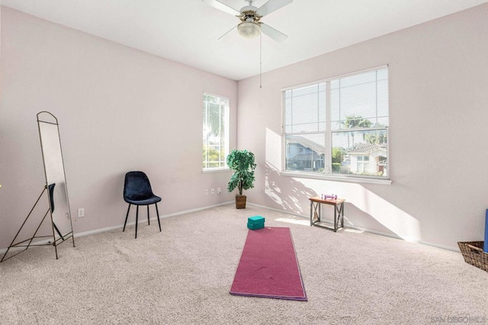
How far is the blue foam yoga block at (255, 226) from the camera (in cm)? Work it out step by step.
Edges: (246, 226), (264, 226)
True span ≈ 29.1 cm
Apparent span = 264 - 246 = 18 px
Focal length ≈ 230 px
Depth = focal length * true span / apparent span = 230 * 29.1 / 18 = 371.8 cm
